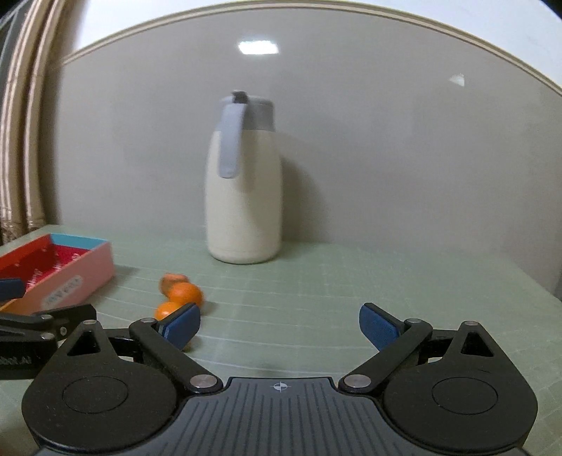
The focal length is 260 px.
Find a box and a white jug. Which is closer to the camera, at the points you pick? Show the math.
Box: at (61, 269), depth ≈ 22.8 cm
White jug: at (242, 182), depth ≈ 36.7 cm
Comparison: 22.8 < 36.7
Closer to the camera: box
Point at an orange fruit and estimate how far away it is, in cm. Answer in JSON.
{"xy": [182, 293], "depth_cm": 26.3}
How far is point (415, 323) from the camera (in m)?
0.088
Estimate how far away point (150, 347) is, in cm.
7.1
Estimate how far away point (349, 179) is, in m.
0.501
